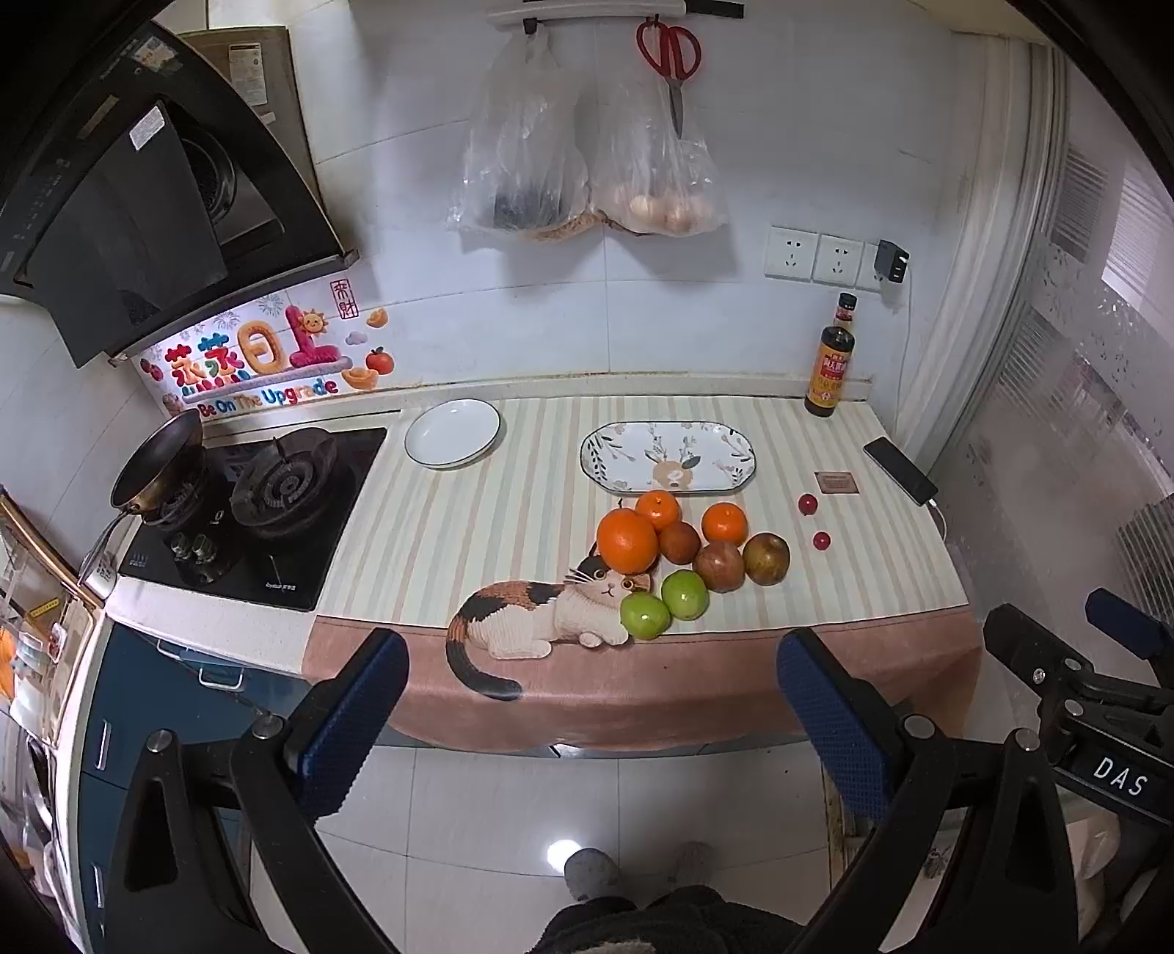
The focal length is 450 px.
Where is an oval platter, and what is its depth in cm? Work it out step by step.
Position in the image: (668, 457)
Endpoints: (579, 458), (755, 458)
Span in the image = 755 - 579 = 176 px
Real span ≈ 28.2 cm
Depth = focal length * real span / span in the image = 450 * 28.2 / 176 = 72.1 cm
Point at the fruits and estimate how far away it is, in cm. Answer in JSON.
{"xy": [679, 560], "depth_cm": 56.7}
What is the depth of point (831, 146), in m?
0.45
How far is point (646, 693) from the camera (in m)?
0.48
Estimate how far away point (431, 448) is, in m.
0.76
